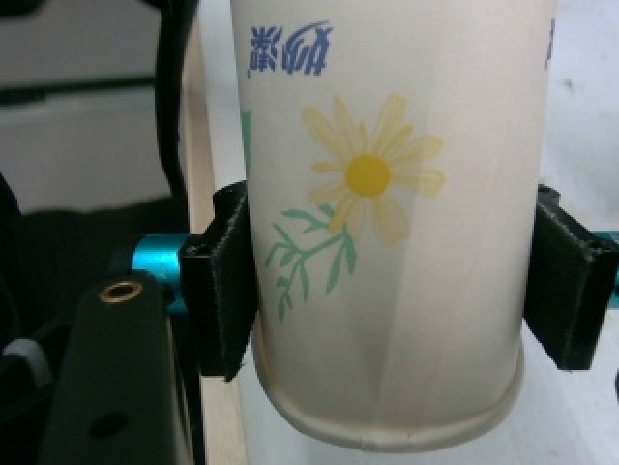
Does the paper cup at (387,194) lie beyond 0.2 m of the camera? (yes/no)
Answer:
No.
What's the distance to the spot at (542,64) from the camera position?
Answer:
Around 0.070 m.
What distance separates the spot at (523,59) from the camera?
Answer:
Around 0.067 m.
Find the depth of the spot at (324,270).
Answer:
Around 0.079 m.
Seen from the camera, which is farther off, the spot at (405,262) or the spot at (585,47)?
Answer:
The spot at (585,47).
Where along the depth axis is the spot at (399,264), counting from the camera?
Answer:
Around 0.075 m.
